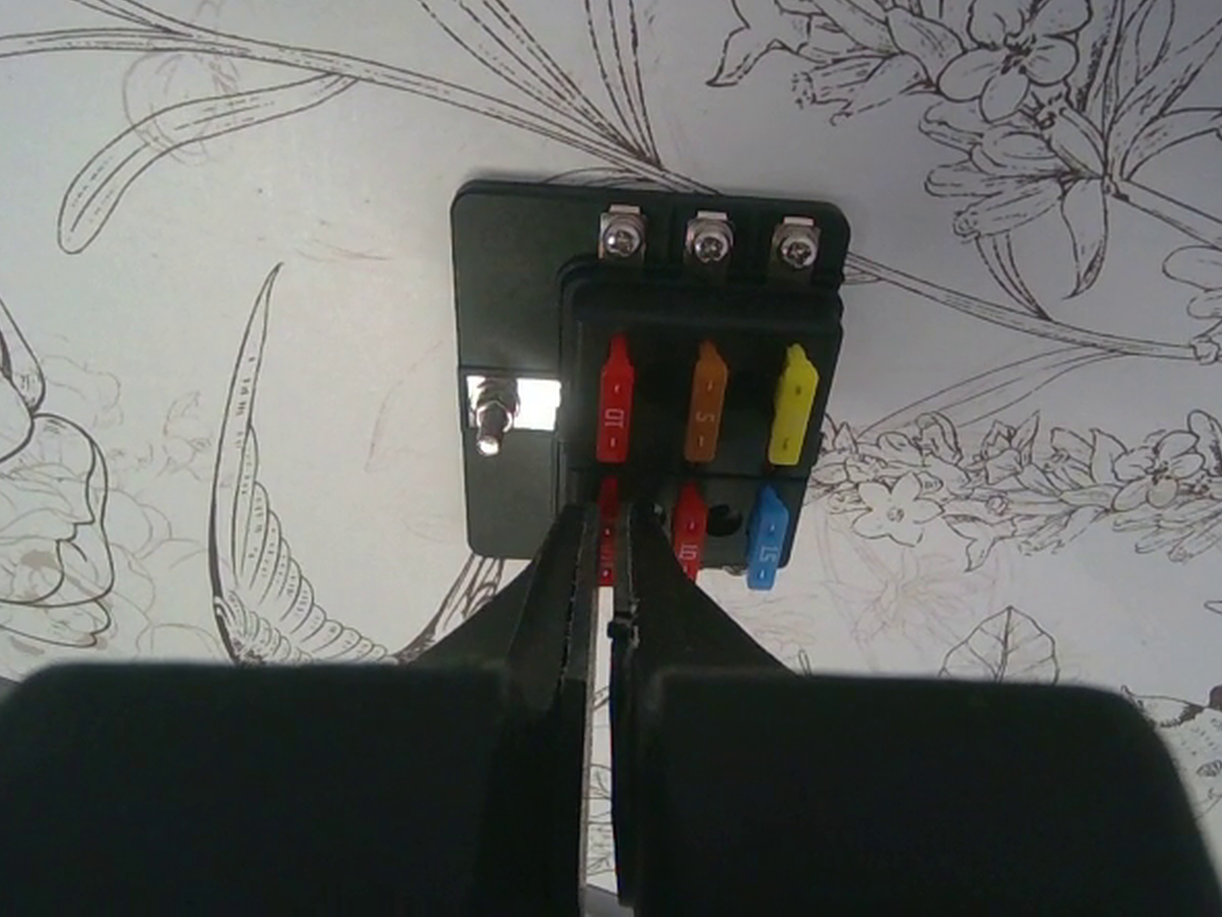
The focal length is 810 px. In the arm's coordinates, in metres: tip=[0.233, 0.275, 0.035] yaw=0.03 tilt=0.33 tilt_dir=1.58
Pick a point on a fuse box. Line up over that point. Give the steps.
Fuse box: at (653, 333)
Spot straight below the gripper: (588, 438)
Gap right in the image ≈ 0.012 m
Gap up in the image ≈ 0.036 m
Image right, in the arm's axes = (cos(yaw), sin(yaw)) = (cos(0.03), sin(0.03)) = (1.000, 0.030)
Image up, in the arm's axes = (-sin(yaw), cos(yaw)) = (-0.030, 1.000)
Move = gap right · image right + gap up · image up = 0.012 · (1.000, 0.030) + 0.036 · (-0.030, 1.000) = (0.011, 0.036) m
Target = tip + move = (0.233, 0.275) + (0.011, 0.036) = (0.244, 0.311) m
Distance to move = √(0.011² + 0.036²) = 0.038 m
Lined up before the move (within 0.02 m)? 0.038 ≥ 0.02, so no
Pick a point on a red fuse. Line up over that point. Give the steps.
Red fuse: at (616, 378)
Spot straight below the gripper: (588, 438)
Gap right in the image ≈ 0.006 m
Gap up in the image ≈ 0.031 m
Image right, in the arm's axes = (cos(yaw), sin(yaw)) = (cos(0.03), sin(0.03)) = (1.000, 0.030)
Image up, in the arm's axes = (-sin(yaw), cos(yaw)) = (-0.030, 1.000)
Move = gap right · image right + gap up · image up = 0.006 · (1.000, 0.030) + 0.031 · (-0.030, 1.000) = (0.005, 0.031) m
Target = tip + move = (0.233, 0.275) + (0.005, 0.031) = (0.238, 0.306) m
Distance to move = √(0.005² + 0.031²) = 0.031 m
Lined up before the move (within 0.02 m)? 0.031 ≥ 0.02, so no
